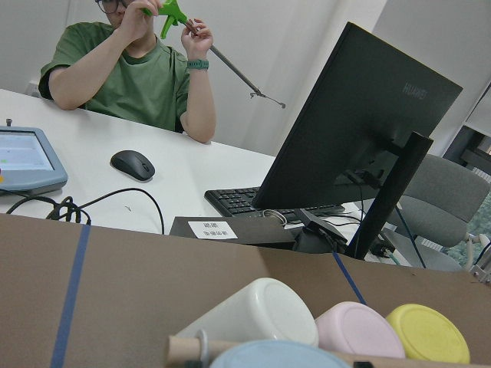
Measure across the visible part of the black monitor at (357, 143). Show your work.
True size ~ 30.7 cm
Endpoints: (325, 204), (405, 54)
Size in the image = sqrt((405 - 325)**2 + (204 - 54)**2) = 170 px
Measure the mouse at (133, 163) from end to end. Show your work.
True size ~ 9.9 cm
Endpoints: (115, 154), (153, 174)
Size in the image = sqrt((153 - 115)**2 + (174 - 154)**2) = 43 px
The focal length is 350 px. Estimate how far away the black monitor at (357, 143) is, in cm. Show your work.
Depth = focal length * true size / size in the image = 350 * 30.7 / 170 = 63.2 cm
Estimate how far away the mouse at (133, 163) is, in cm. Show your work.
Depth = focal length * true size / size in the image = 350 * 9.9 / 43 = 80.6 cm
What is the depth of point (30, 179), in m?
0.614
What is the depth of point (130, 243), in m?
0.461
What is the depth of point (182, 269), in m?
0.455
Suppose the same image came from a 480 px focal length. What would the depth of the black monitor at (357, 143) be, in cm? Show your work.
Depth = focal length * true size / size in the image = 480 * 30.7 / 170 = 86.7 cm
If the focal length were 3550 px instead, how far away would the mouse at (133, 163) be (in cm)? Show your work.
Depth = focal length * true size / size in the image = 3550 * 9.9 / 43 = 817.3 cm
